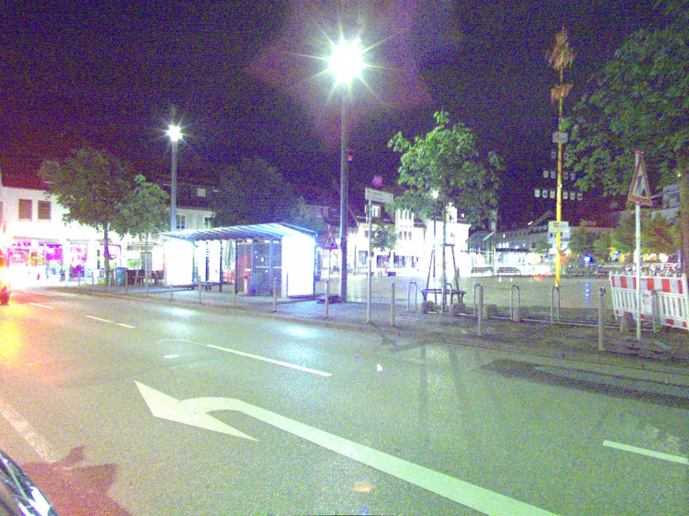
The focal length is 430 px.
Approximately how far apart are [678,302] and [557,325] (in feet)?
6.93

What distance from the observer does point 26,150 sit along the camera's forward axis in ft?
117

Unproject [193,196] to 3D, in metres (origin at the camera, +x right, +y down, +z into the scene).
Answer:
(-14.49, -5.72, 41.52)

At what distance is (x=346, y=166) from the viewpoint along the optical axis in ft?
46.3

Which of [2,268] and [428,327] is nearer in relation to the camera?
[428,327]

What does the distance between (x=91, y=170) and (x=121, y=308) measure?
654 inches

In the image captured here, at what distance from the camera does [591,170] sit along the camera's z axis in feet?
29.6

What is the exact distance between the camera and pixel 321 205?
51.1 meters

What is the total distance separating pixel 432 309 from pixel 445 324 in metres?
2.02

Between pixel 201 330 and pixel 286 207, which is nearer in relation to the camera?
pixel 201 330

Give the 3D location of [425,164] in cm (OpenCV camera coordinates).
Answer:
(206, -232, 1090)

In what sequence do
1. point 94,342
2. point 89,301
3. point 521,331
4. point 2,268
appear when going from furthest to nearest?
point 89,301
point 2,268
point 521,331
point 94,342

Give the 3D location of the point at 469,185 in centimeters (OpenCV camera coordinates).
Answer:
(336, -189, 1152)

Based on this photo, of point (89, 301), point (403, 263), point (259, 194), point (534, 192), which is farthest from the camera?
point (403, 263)

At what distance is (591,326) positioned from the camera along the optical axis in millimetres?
8706

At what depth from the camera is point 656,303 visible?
8.42 metres

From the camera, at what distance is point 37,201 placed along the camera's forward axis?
3372cm

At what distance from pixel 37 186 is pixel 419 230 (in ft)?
143

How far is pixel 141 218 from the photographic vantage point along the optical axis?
25.3 metres

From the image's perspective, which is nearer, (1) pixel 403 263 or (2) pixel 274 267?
(2) pixel 274 267

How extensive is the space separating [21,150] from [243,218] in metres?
19.8

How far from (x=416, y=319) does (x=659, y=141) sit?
615 cm

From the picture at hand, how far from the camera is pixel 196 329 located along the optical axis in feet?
30.7
